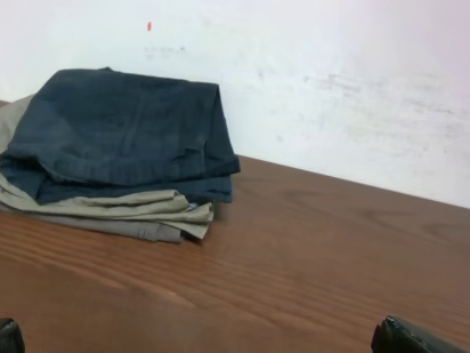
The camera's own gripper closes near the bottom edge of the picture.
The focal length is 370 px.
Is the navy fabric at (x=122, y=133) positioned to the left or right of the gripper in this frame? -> left
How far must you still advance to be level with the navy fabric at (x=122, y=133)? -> about 13.9 inches
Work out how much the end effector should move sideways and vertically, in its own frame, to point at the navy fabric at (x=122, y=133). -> 3.5 inches left, 1.6 inches down
